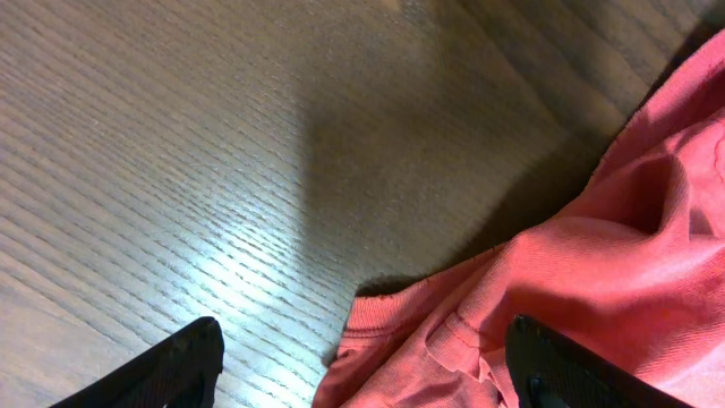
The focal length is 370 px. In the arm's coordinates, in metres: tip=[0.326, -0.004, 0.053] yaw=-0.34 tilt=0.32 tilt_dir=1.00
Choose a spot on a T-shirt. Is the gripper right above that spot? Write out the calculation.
T-shirt: pixel (613, 271)
Spot straight below the gripper: (351, 261)
Offset right in the image ≈ 0.092 m
Offset up in the image ≈ 0.006 m (measured in the arm's xy plane; from this camera angle, the point appears below the landing spot)
Image right, in the arm's axes = (cos(yaw), sin(yaw)) = (cos(-0.34), sin(-0.34)) = (0.943, -0.333)
Image up, in the arm's axes = (-sin(yaw), cos(yaw)) = (0.333, 0.943)
Move = offset right × image right + offset up × image up = 0.092 × (0.943, -0.333) + 0.006 × (0.333, 0.943) = (0.089, -0.025) m
New position = tip + move = (0.326, -0.004) + (0.089, -0.025) = (0.415, -0.029) m
Length of the move = √(0.089² + (-0.025)²) = 0.092 m
Lined up (within 0.02 m)? 0.092 ≥ 0.02, so no
